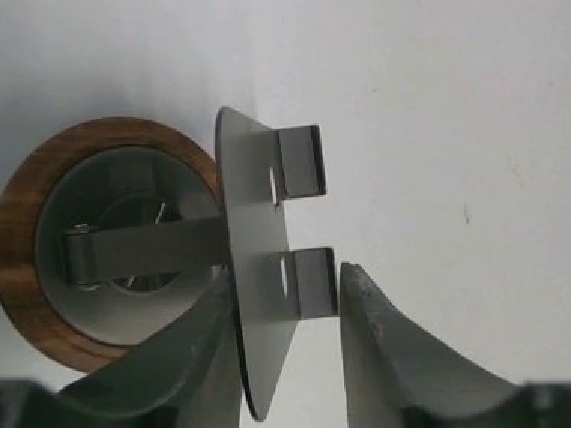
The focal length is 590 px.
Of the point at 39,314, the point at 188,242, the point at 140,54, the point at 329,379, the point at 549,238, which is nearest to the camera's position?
the point at 188,242

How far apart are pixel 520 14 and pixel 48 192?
0.813 feet

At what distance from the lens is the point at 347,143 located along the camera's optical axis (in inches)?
10.43

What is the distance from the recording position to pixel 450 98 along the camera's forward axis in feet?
0.939

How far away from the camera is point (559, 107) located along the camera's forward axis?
316mm

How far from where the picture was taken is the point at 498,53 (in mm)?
297

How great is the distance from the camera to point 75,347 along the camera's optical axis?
207mm

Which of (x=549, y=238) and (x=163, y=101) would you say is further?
(x=549, y=238)

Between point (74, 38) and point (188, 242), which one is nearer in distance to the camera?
point (188, 242)

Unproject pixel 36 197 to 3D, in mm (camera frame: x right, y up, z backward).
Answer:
(-85, 6, -202)

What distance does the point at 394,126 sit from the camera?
274mm

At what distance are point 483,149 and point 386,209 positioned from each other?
6.5cm

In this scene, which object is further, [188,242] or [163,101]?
[163,101]

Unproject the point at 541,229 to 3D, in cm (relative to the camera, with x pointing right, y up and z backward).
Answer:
(13.9, -0.8, -31.5)

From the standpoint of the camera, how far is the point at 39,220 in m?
0.201

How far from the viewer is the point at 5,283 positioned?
0.198 meters

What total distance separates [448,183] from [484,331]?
0.080m

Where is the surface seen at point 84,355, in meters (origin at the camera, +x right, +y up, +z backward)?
(-0.070, -0.049, -0.208)

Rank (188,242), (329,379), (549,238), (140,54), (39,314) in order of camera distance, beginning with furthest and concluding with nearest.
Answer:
(549,238) → (329,379) → (140,54) → (39,314) → (188,242)

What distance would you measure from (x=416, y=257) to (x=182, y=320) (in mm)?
195

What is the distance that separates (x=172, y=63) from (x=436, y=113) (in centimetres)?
13.0

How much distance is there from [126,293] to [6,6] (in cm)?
11.0

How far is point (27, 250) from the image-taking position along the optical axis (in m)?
0.200
